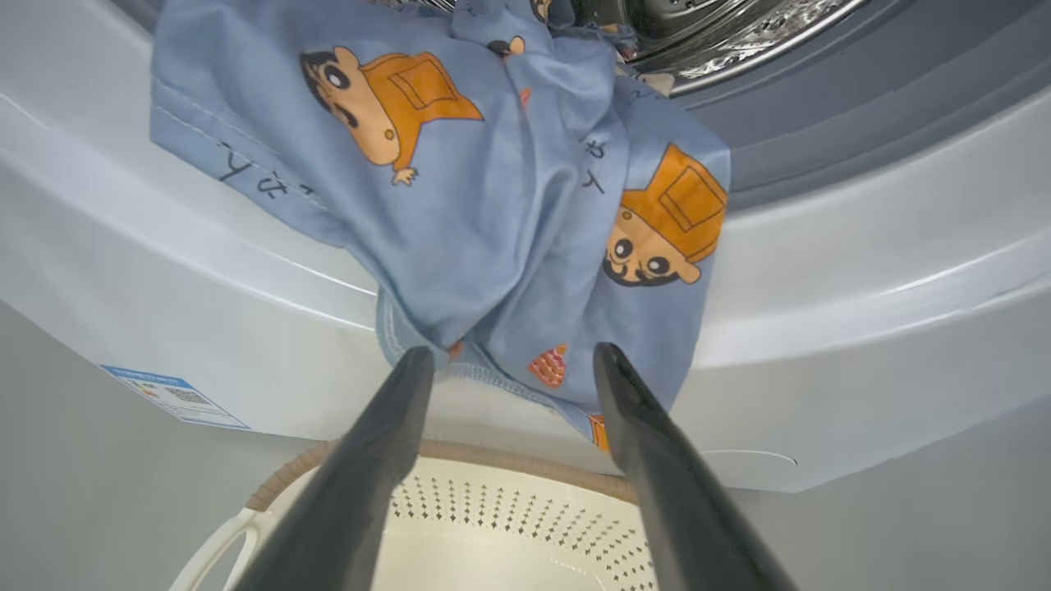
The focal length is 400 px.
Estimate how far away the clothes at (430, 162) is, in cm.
11.9
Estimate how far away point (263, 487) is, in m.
0.23
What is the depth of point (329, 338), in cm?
19.9
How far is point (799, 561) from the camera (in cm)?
34.3
